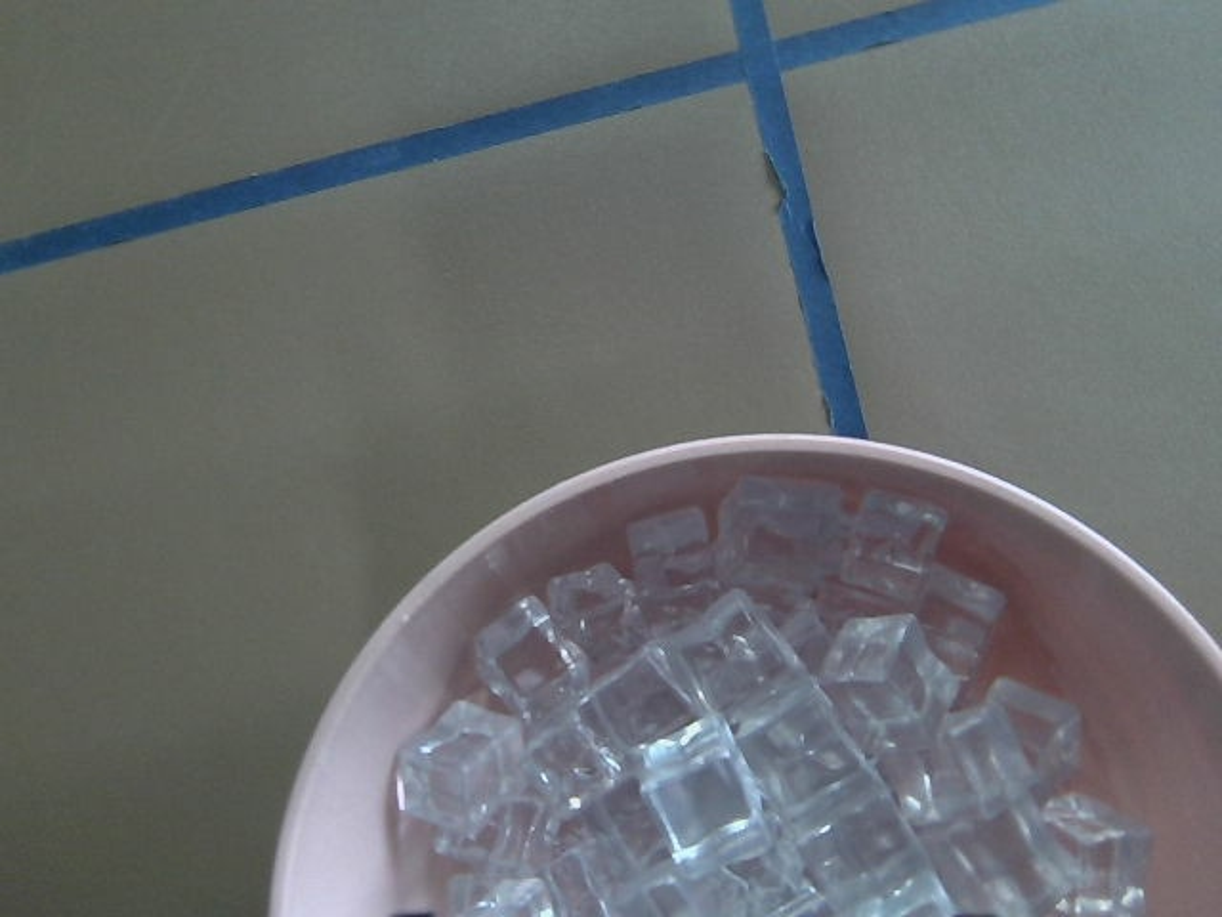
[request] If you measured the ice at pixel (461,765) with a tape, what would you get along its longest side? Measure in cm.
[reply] 3.4 cm
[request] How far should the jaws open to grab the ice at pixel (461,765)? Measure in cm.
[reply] 2.3 cm
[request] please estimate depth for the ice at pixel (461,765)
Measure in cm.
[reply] 20.8 cm
